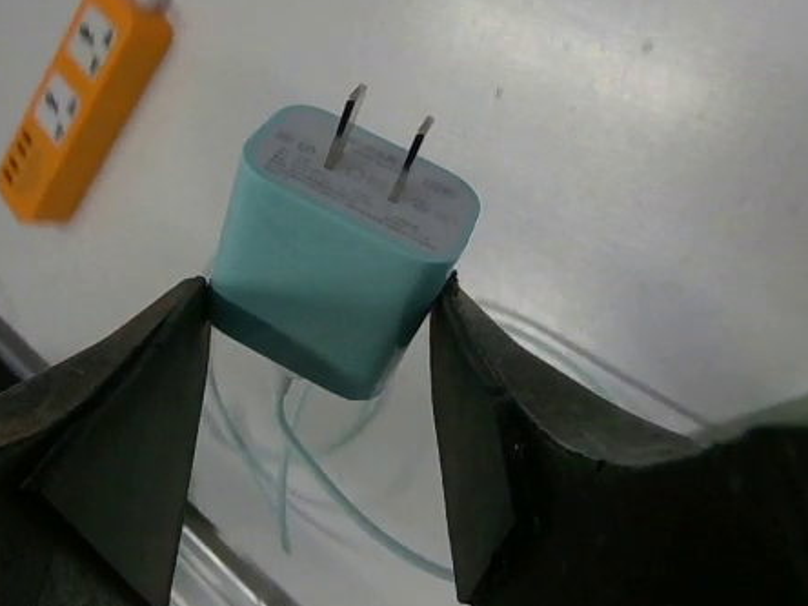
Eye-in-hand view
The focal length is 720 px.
How far should the jaws open to grab the yellow plug at (x=117, y=42)?
0.056 metres.
